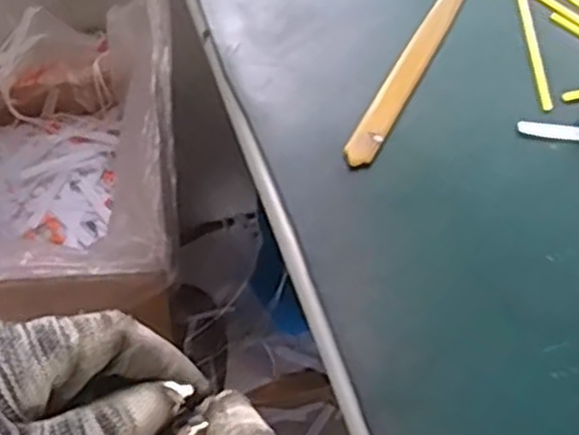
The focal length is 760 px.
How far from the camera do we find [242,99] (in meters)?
0.45

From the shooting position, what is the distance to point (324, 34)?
47.3 centimetres

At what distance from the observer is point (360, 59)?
0.47 metres

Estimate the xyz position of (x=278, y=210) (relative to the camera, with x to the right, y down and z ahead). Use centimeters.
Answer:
(-0.7, -0.4, 42.5)

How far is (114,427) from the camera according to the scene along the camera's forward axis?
0.26m

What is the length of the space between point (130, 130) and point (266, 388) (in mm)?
458

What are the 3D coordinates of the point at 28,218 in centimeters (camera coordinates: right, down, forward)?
(-34.2, 0.0, 96.8)

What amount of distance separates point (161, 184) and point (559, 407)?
476 millimetres

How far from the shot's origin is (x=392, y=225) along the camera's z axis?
1.406ft

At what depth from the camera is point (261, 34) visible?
472 millimetres

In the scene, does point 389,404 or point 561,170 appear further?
point 561,170

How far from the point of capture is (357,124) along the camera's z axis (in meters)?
0.45

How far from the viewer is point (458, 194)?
0.44 meters

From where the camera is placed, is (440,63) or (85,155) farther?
(85,155)

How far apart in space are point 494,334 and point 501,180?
8.9 cm

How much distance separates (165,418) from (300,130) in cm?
21.6

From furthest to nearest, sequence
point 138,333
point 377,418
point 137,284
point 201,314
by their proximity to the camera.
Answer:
point 201,314, point 137,284, point 377,418, point 138,333

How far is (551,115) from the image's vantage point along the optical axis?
1.512 ft

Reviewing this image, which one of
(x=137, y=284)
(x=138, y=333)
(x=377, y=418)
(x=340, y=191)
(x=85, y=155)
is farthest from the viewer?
(x=85, y=155)

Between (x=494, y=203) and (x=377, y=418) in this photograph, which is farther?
(x=494, y=203)

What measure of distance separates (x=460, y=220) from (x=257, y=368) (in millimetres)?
716

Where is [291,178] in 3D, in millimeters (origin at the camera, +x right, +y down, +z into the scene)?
(0, -22, 432)

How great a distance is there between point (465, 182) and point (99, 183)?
666 mm
